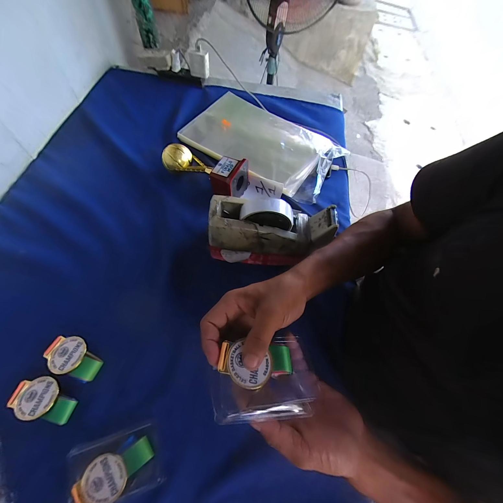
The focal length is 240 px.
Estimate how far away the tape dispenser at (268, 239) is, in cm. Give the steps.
Endpoints: (208, 226), (335, 236)
Physical size ≈ 21.1 cm
Size in the image = √((335 - 208)² + (236 - 226)²) = 127 px
Distance from the camera = focal length × physical size / size in the image = 240 × 21.1 / 127 = 39.9 cm
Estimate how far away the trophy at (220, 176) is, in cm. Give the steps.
Endpoints: (161, 161), (249, 182)
Physical size ≈ 18.5 cm
Size in the image = √((249 - 161)² + (182 - 161)²) = 90 px
Distance from the camera = focal length × physical size / size in the image = 240 × 18.5 / 90 = 49.3 cm
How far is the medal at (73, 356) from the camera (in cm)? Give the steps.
Endpoints: (46, 362), (103, 362)
Physical size ≈ 8.2 cm
Size in the image = 103 - 46 = 57 px
Distance from the camera = focal length × physical size / size in the image = 240 × 8.2 / 57 = 34.5 cm
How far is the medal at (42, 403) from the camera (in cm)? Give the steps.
Endpoints: (6, 403), (77, 403)
Physical size ≈ 9.4 cm
Size in the image = 77 - 6 = 71 px
Distance from the camera = focal length × physical size / size in the image = 240 × 9.4 / 71 = 31.8 cm
